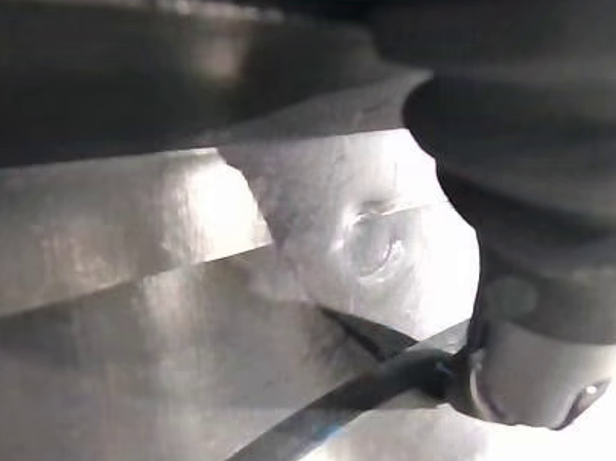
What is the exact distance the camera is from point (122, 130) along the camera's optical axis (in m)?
0.060

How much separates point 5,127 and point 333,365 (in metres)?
0.070

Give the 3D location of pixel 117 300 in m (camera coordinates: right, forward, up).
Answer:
(-0.036, 0.084, -0.013)

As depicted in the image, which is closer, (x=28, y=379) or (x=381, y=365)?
(x=28, y=379)

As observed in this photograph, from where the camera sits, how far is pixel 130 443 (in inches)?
3.14

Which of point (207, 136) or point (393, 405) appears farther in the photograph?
point (393, 405)

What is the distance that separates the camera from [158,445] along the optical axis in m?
0.081

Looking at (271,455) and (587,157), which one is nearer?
(587,157)

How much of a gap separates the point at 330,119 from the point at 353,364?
51 millimetres

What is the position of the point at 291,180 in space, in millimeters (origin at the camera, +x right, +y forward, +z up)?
(-3, 88, 9)

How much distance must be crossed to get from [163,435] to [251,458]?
1.7 centimetres

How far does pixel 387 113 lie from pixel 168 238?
4.6 cm

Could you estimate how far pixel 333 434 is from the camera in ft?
0.297

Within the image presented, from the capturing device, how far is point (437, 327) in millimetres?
110

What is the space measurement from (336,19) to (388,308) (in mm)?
68

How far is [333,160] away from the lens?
9.0 cm

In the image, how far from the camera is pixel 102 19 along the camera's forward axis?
0.161ft

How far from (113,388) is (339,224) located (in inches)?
2.13

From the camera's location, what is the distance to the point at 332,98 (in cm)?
7.6

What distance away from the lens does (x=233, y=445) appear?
0.086 m

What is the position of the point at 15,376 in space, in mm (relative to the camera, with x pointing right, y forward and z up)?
(-48, 72, -24)
